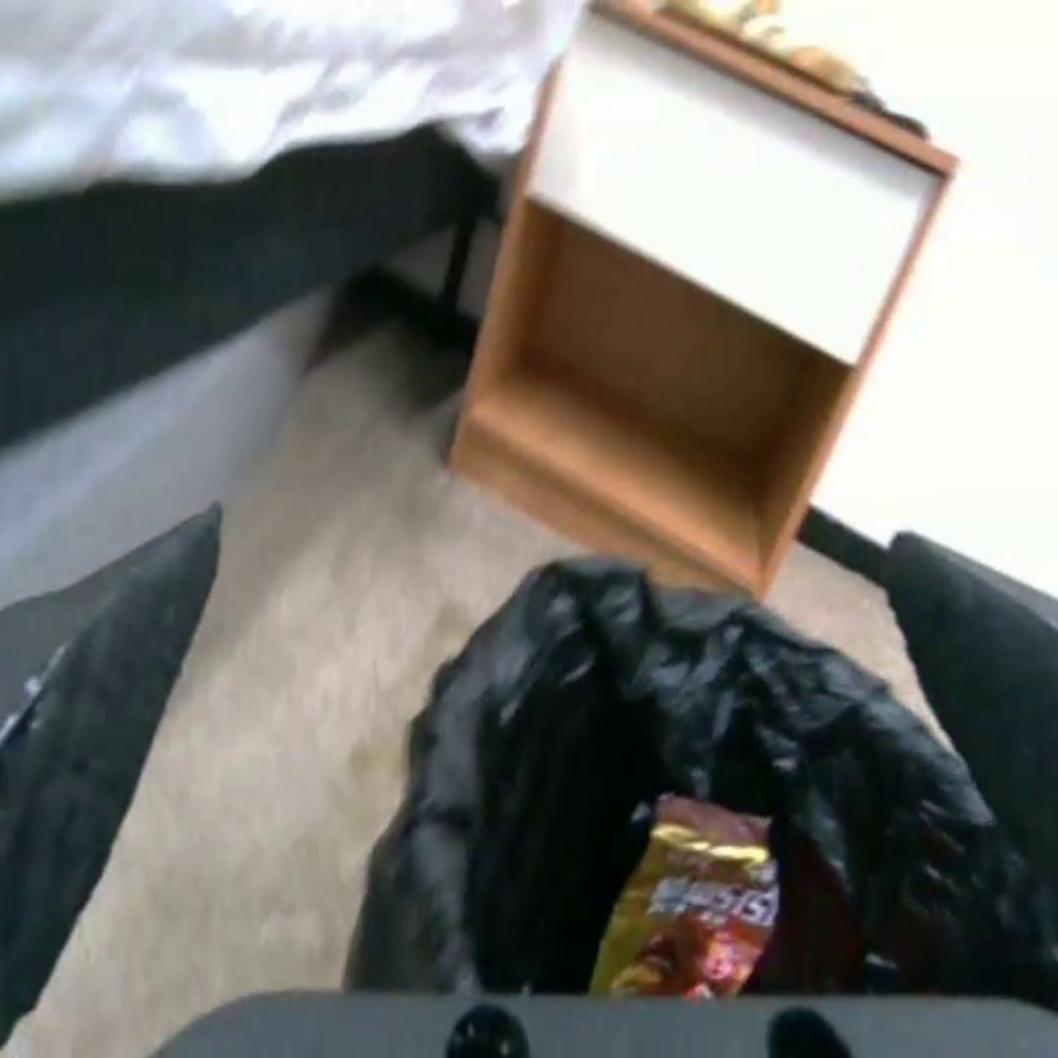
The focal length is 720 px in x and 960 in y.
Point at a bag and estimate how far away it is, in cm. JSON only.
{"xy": [609, 692], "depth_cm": 29.4}
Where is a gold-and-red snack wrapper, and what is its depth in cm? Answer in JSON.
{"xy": [697, 905], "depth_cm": 32.1}
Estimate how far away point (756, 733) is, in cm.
31.4
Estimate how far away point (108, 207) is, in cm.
31.8
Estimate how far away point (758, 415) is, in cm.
105.5
